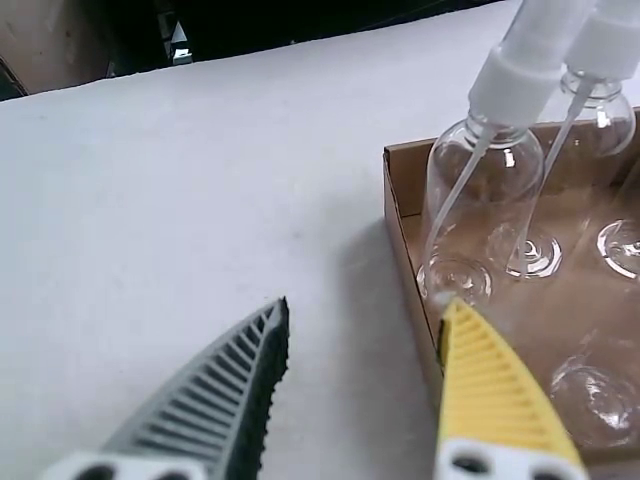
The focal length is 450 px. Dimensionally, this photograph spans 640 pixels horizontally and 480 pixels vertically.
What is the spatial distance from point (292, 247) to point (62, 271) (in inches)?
5.38

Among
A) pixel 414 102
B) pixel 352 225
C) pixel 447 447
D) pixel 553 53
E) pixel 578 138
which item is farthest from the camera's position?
pixel 414 102

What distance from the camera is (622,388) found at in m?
0.195

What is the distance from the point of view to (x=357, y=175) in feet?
0.970

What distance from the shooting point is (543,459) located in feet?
0.254

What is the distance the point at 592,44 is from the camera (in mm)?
162

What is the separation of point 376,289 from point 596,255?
117mm

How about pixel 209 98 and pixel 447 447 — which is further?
pixel 209 98

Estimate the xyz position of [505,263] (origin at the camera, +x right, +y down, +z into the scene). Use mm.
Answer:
(95, 11, 233)

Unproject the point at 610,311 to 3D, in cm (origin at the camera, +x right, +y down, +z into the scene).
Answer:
(14.0, 3.4, 21.9)

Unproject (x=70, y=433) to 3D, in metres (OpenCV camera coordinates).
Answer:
(-0.113, 0.087, 0.204)

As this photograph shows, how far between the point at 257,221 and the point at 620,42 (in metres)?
0.196

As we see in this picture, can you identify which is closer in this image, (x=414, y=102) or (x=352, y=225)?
(x=352, y=225)

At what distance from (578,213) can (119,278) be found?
263mm

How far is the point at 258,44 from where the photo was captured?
1.812ft

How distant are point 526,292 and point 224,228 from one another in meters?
0.173

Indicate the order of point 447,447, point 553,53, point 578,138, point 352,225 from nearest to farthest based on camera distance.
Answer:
point 447,447 → point 553,53 → point 578,138 → point 352,225

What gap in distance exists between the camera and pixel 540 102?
152mm

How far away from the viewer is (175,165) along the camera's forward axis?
321 millimetres

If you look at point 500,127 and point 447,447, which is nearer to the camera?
point 447,447

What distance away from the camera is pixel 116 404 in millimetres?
211

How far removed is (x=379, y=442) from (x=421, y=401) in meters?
0.026

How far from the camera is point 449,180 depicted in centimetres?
18.0
